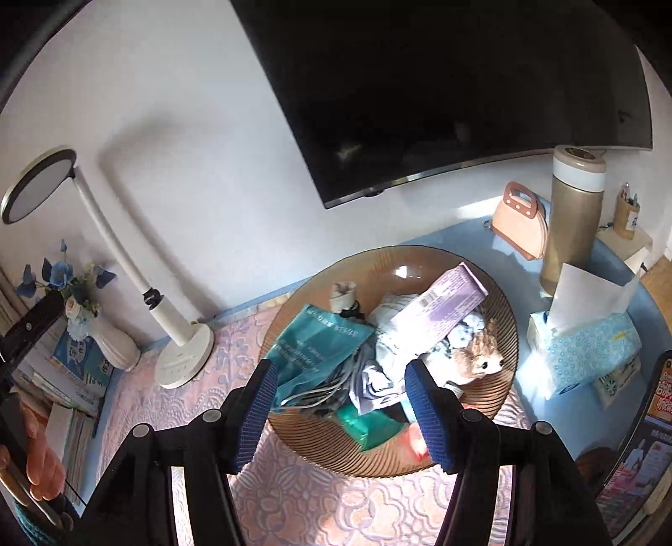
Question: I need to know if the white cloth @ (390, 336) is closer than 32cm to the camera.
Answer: yes

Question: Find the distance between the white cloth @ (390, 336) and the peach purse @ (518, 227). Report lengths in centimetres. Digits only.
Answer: 29.8

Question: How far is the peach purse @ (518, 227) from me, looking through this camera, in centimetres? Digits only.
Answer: 33.0

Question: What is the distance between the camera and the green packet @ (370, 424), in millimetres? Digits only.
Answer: 220

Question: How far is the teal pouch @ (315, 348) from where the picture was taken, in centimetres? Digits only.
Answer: 25.9

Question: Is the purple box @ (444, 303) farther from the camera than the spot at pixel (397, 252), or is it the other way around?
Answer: spot at pixel (397, 252)

